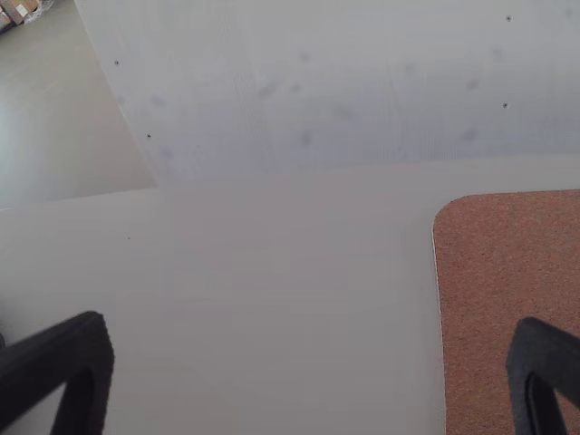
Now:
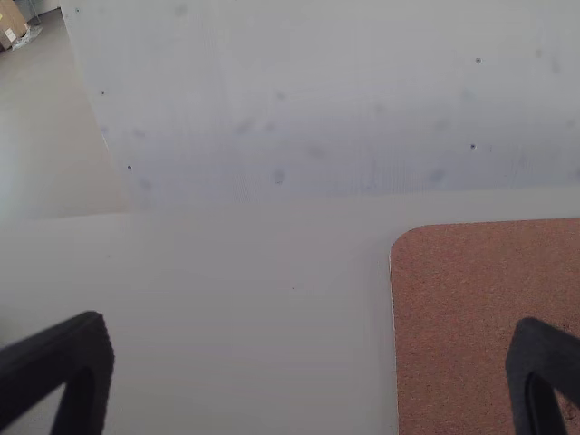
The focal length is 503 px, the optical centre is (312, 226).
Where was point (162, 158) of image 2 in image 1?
[183, 125]
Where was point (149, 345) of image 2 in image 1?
[175, 336]
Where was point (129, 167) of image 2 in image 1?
[148, 135]
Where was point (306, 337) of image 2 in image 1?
[346, 322]
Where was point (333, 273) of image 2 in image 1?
[372, 250]
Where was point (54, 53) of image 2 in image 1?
[68, 23]
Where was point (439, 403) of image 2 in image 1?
[489, 393]
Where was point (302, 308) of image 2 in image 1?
[340, 290]
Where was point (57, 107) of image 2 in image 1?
[73, 77]
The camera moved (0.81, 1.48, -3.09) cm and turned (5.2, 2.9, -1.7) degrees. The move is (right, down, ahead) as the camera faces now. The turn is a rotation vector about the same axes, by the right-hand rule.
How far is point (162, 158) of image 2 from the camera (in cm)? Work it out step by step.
Match in image 1: (183, 125)
Lens distortion: too large to triangulate
Depth: about 78.6 cm
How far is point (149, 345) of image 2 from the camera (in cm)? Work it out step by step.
Match in image 1: (175, 336)
Lens distortion: too large to triangulate
Depth: about 36.7 cm
